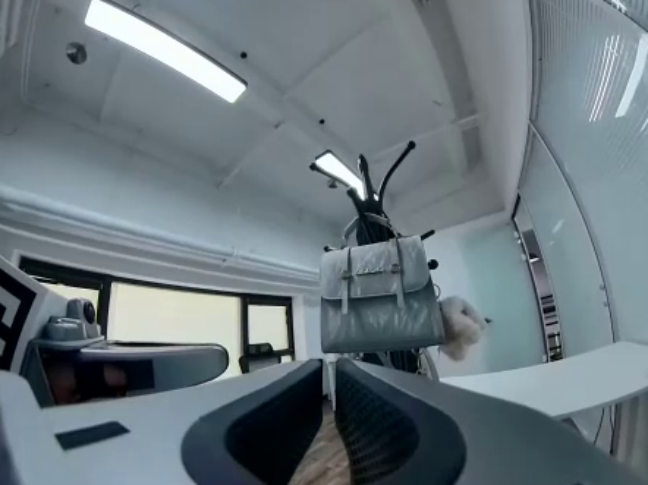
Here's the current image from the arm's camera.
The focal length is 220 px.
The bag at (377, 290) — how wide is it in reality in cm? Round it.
19 cm
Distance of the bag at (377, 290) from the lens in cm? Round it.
35 cm
